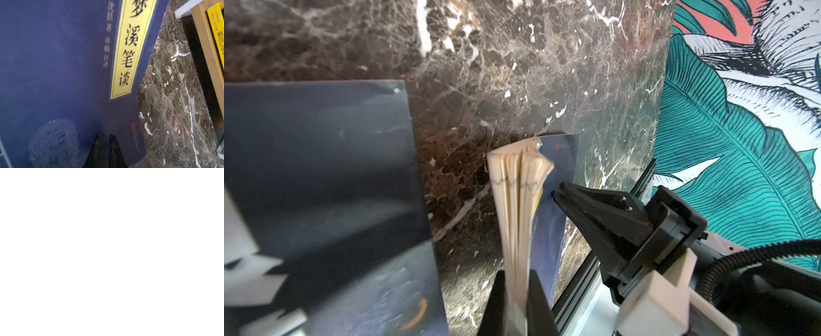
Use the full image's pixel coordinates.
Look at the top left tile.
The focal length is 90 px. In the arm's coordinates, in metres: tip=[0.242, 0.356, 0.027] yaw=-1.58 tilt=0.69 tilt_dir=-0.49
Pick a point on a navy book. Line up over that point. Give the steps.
Navy book: at (44, 72)
Where the gripper would land: (102, 139)
Error right in the image ≈ -0.049 m
Error up in the image ≈ 0.054 m
Image right, in the arm's axes = (cos(yaw), sin(yaw)) = (cos(-1.58), sin(-1.58)) = (-0.009, -1.000)
Image up, in the arm's axes = (-sin(yaw), cos(yaw)) = (1.000, -0.009)
Move = error right * image right + error up * image up = -0.049 * (-0.009, -1.000) + 0.054 * (1.000, -0.009) = (0.054, 0.049) m
Target = tip + move = (0.242, 0.356) + (0.054, 0.049) = (0.296, 0.405) m
Distance to move = sqrt(0.054^2 + 0.049^2) = 0.073 m
Lined up already (within 0.02 m)? 0.073 >= 0.02, so no
